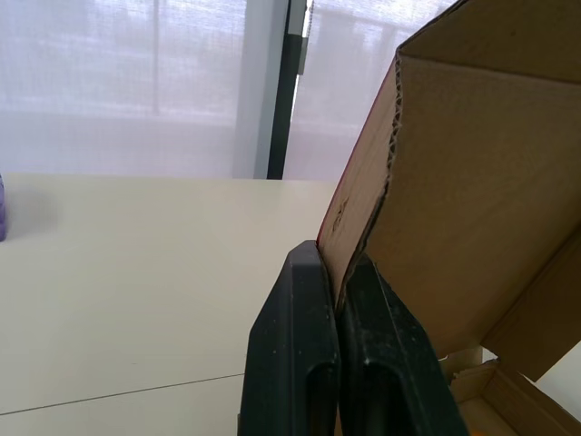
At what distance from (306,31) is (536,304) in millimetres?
663

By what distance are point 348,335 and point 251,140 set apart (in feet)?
2.601

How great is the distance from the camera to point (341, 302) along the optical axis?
6.7cm

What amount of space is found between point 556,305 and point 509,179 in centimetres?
16.3

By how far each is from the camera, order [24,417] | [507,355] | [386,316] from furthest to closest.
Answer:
[507,355] → [24,417] → [386,316]

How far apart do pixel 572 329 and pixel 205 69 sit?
2.335ft

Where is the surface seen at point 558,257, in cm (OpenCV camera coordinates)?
(18.7, 2.9, 24.5)

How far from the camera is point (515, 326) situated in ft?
0.882

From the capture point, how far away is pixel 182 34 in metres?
0.677

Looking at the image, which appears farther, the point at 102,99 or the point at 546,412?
the point at 102,99

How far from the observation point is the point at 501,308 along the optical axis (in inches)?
10.60

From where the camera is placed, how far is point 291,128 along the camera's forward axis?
2.788ft

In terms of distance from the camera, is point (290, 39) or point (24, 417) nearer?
point (24, 417)

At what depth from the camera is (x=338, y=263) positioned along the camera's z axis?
0.073m

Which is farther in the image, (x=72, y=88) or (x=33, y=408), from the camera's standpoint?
(x=72, y=88)

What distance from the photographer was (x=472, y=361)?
29.1 cm

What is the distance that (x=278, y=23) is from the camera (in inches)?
28.16

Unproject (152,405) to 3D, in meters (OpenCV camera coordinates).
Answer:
(-0.089, 0.122, 0.227)

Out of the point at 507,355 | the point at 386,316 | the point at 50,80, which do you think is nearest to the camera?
the point at 386,316

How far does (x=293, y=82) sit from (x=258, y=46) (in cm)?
10.1

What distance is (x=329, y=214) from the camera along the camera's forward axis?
0.091 metres

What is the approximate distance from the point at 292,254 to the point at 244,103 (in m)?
0.751

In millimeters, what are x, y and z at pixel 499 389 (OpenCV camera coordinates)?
(165, 137, 278)
